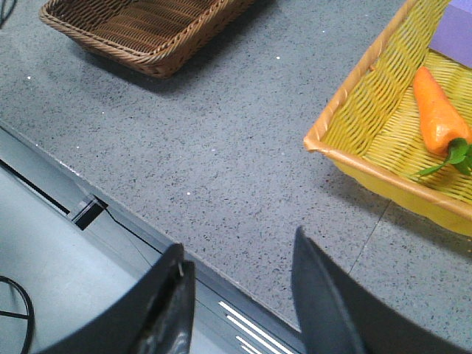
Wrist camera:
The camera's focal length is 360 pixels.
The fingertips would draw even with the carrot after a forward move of 0.249 metres.
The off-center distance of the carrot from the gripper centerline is 0.191 metres right.
